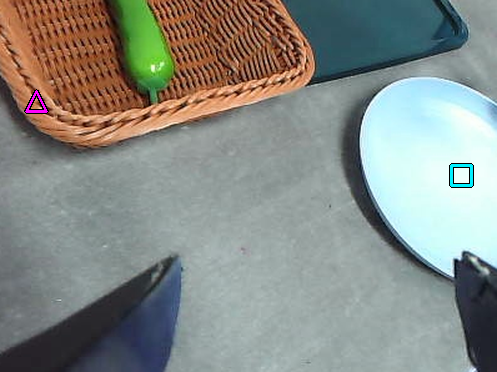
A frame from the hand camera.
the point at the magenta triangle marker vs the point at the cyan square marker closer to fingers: The point at the magenta triangle marker
